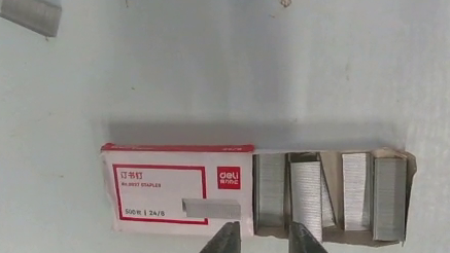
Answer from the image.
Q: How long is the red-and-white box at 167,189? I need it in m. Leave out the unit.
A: 0.064
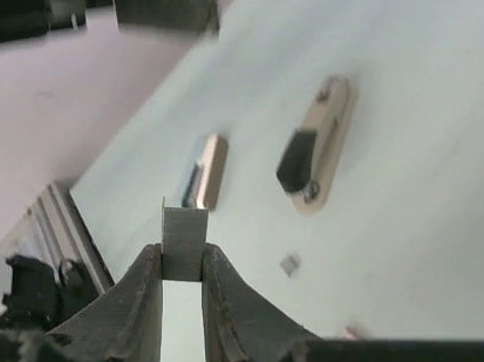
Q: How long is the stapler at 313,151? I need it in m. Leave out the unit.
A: 0.141
